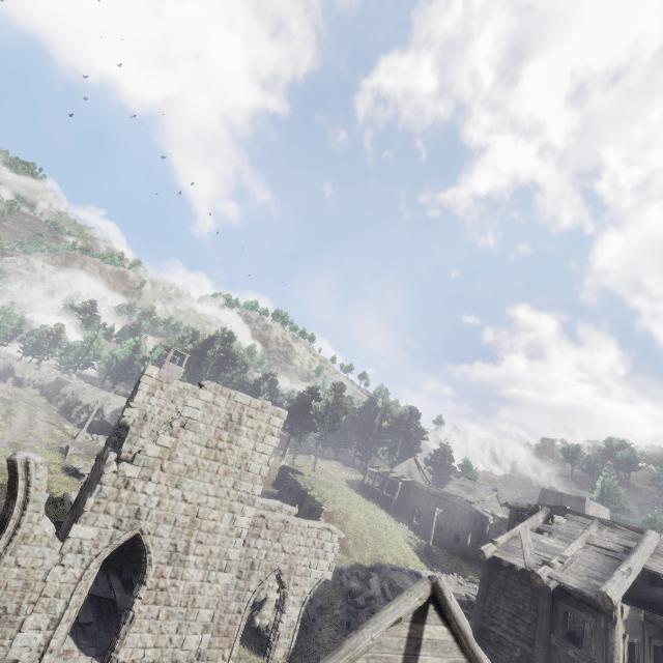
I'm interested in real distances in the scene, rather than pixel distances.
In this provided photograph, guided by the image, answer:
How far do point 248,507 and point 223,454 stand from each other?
8.31 ft

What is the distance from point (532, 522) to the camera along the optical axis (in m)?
17.9

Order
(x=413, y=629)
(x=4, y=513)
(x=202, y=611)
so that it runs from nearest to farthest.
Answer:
(x=413, y=629)
(x=4, y=513)
(x=202, y=611)

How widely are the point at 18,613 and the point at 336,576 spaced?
1810 centimetres

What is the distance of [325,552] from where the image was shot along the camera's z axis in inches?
669

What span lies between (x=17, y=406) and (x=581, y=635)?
5427 cm

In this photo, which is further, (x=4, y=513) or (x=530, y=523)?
(x=530, y=523)

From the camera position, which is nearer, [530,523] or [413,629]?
[413,629]

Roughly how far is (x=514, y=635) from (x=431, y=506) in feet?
104

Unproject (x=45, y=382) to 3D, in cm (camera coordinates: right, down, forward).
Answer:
(-5012, 897, 5800)

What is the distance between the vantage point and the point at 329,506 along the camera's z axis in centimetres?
2767

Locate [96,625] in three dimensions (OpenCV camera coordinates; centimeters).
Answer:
(-891, 1115, 1259)

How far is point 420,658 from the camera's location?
8.71 metres

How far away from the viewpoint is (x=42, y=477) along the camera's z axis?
35.1ft

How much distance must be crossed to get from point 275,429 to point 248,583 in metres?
6.81

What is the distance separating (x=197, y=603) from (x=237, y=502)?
3.59m

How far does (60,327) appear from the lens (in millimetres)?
77812

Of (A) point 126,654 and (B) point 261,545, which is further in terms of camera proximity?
(B) point 261,545

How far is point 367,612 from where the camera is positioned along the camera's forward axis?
1894 cm

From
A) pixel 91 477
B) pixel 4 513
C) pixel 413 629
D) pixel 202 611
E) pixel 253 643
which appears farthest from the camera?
pixel 253 643

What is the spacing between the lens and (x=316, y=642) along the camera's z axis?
16453 mm

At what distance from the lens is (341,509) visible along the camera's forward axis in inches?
1097

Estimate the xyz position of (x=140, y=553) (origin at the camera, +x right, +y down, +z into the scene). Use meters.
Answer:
(-9.40, 10.92, 16.30)
